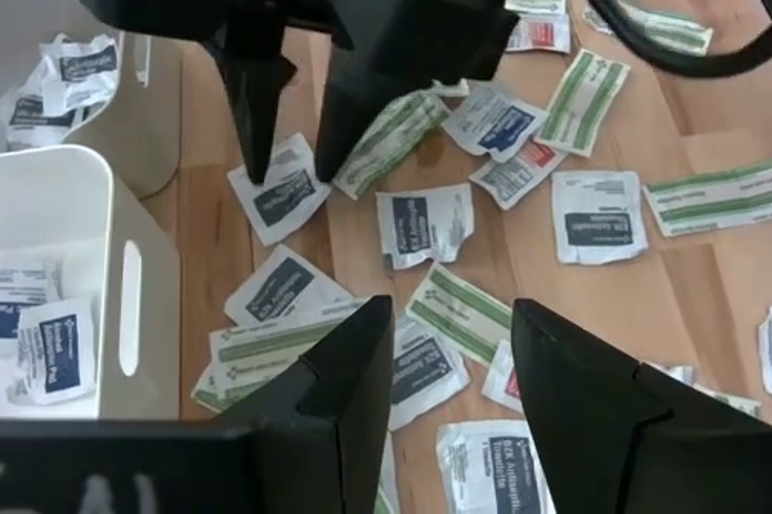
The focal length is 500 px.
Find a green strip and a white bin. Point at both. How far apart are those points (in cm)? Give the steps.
Green strip: pixel (458, 332), depth ≈ 26.0 cm
White bin: pixel (37, 201), depth ≈ 23.9 cm
Offset in the image plane ≈ 21.6 cm
Depth offset = 26.0 - 23.9 = 2.1 cm
Straight-line distance = √(offset in the image plane² + depth offset²) = √(21.6² + 2.1²) = 21.7 cm
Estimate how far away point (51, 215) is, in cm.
25.1
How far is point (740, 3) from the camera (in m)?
0.34
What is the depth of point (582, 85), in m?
0.32
